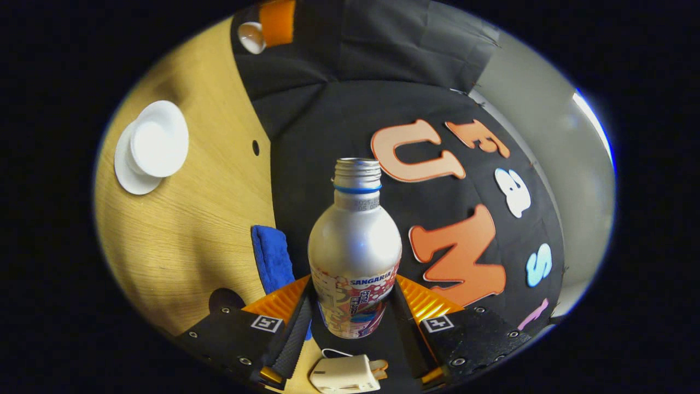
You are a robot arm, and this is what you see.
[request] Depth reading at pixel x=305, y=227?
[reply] About 50.0 centimetres.
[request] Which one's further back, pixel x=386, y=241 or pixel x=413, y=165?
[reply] Pixel x=413, y=165.
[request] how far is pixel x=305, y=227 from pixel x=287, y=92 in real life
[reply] About 61.4 centimetres.
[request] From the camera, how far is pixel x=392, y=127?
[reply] About 62.5 centimetres.
